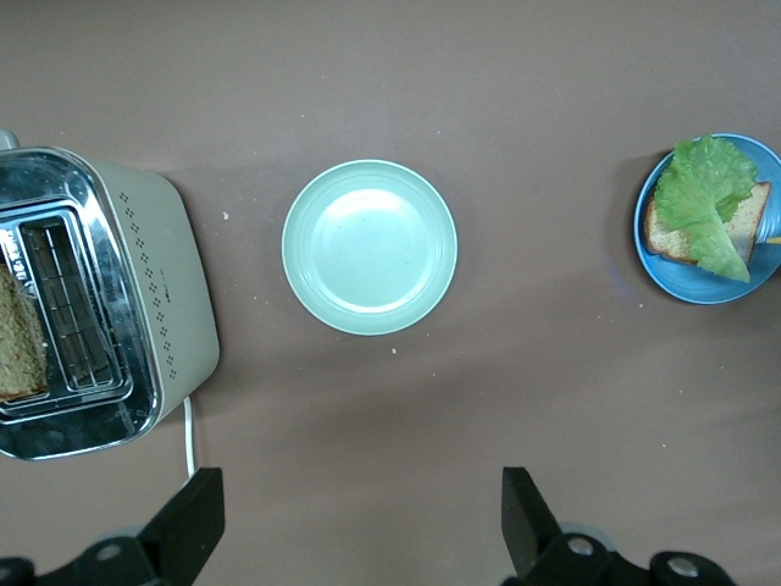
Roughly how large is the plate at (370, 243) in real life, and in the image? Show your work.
Actual size ~ 19.9 cm
Edges: (369, 160), (369, 335)
Size in pixels = 335 - 160 = 175 px
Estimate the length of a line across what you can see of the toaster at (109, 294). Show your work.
Actual size ~ 23.9 cm
Edges: (109, 162), (109, 446)
Size in pixels = 446 - 162 = 284 px
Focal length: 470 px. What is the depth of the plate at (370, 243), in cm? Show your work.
Depth = focal length * actual size / size in pixels = 470 * 19.9 / 175 = 53.4 cm
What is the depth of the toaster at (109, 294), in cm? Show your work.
Depth = focal length * actual size / size in pixels = 470 * 23.9 / 284 = 39.6 cm
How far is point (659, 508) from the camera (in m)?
0.628
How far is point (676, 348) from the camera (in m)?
0.597
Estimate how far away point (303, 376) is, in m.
0.579
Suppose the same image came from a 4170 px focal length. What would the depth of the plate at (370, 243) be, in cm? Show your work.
Depth = focal length * actual size / size in pixels = 4170 * 19.9 / 175 = 474.2 cm
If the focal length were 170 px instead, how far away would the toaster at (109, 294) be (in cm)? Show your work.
Depth = focal length * actual size / size in pixels = 170 * 23.9 / 284 = 14.3 cm
